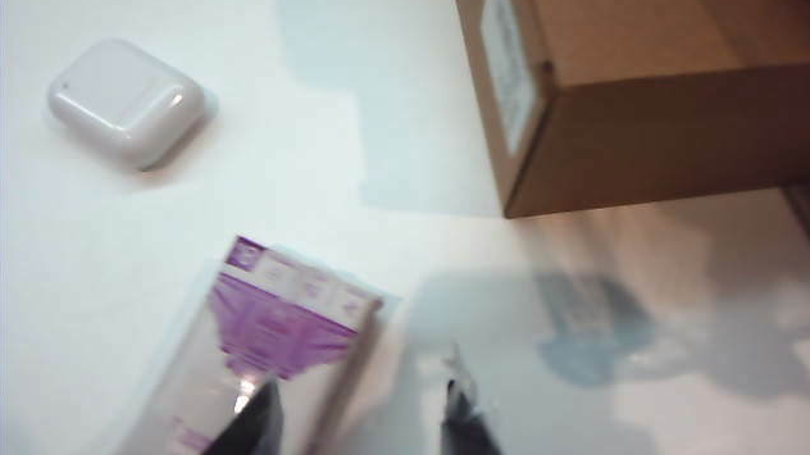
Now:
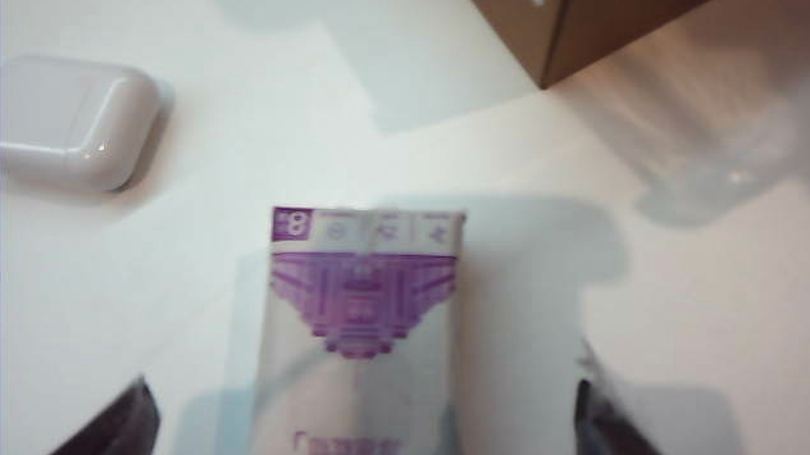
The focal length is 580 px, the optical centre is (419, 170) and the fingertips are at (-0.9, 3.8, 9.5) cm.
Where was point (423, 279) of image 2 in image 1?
[321, 339]
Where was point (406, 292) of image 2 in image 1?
[304, 345]
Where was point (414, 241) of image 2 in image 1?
[329, 306]
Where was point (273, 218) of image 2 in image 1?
[234, 244]
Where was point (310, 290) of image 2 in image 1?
[234, 313]
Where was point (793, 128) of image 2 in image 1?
[709, 335]
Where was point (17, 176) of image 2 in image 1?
[74, 130]
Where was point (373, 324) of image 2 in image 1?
[267, 359]
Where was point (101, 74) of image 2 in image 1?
[165, 76]
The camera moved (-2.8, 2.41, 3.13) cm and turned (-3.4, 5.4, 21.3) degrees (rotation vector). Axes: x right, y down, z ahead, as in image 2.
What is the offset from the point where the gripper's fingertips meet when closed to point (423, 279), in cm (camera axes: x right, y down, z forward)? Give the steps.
Match in image 1: (321, 339)
Lens distortion: small
With the camera's turn undone = (321, 339) rotated by (3.4, -5.4, -21.3) degrees = (329, 339)
Shift in x = 329 - 423 = -94 px
Pixels from centre = 329 - 419 = -90 px
Depth = (focal length * move right - pixels from centre * move ahead) / shift = (580 * (-2.8) - (-90) * 3.13) / (-94) = (-1624 - (-281.7)) / (-94) = -1342.3 / (-94) = 14.3 cm
Right of the camera = (x - centre x) * depth / focal length = (423 - 419) * 14.3 / 580 = 0.1 cm
Down from the camera = (y - centre y) * depth / focal length = (279 - 170) * 14.3 / 580 = 2.7 cm
From the fingertips = (right, down, depth) - fingertips = (0.1, 2.7, 14.3) - (-0.9, 3.8, 9.5) = (1.0, -1.1, 4.8) cm
Between the fingers? no
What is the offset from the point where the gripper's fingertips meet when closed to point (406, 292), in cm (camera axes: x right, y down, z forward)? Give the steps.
Match in image 1: (304, 345)
Lens distortion: small
With the camera's turn undone = (304, 345) rotated by (3.4, -5.4, -21.3) degrees = (316, 351)
Shift in x = 316 - 406 = -90 px
Pixels from centre = 316 - 419 = -103 px
Depth = (focal length * move right - pixels from centre * move ahead) / shift = (580 * (-2.8) - (-103) * 3.13) / (-90) = (-1624 - (-322.39)) / (-90) = -1301.61 / (-90) = 14.5 cm
Right of the camera = (x - centre x) * depth / focal length = (406 - 419) * 14.5 / 580 = -0.3 cm
Down from the camera = (y - centre y) * depth / focal length = (292 - 170) * 14.5 / 580 = 3.0 cm
From the fingertips = (right, down, depth) - fingertips = (-0.3, 3.0, 14.5) - (-0.9, 3.8, 9.5) = (0.6, -0.8, 5.0) cm
Between the fingers? no
